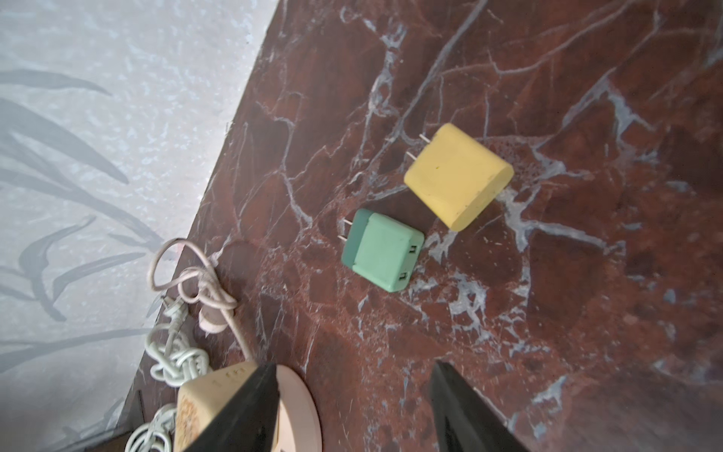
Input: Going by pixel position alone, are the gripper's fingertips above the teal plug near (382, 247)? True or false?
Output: False.
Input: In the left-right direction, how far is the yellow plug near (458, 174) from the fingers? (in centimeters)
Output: That's 5.6 cm right.
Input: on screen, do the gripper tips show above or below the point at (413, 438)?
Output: The gripper tips appear above the point at (413, 438) in the picture.
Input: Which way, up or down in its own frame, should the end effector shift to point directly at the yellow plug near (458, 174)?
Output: It's up in the gripper's frame.
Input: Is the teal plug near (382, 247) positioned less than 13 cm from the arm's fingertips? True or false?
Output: true
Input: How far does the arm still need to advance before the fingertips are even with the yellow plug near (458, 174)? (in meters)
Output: Roughly 0.073 m ahead of the tips.
